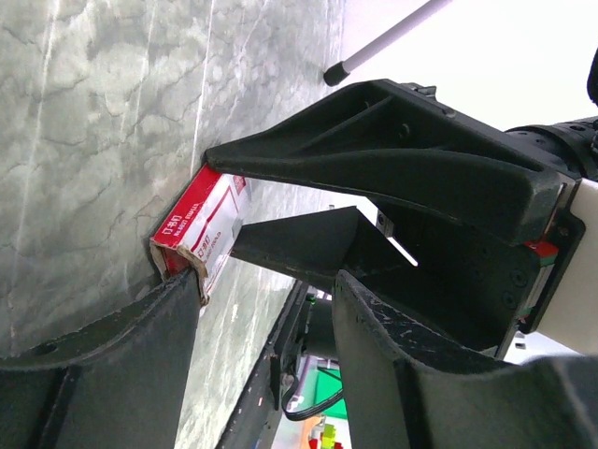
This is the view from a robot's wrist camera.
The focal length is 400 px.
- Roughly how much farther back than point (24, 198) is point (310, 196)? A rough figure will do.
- 38 cm
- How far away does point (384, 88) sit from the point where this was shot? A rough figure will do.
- 17 cm
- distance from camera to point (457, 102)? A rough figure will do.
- 59 cm
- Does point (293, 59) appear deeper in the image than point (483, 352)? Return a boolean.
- true
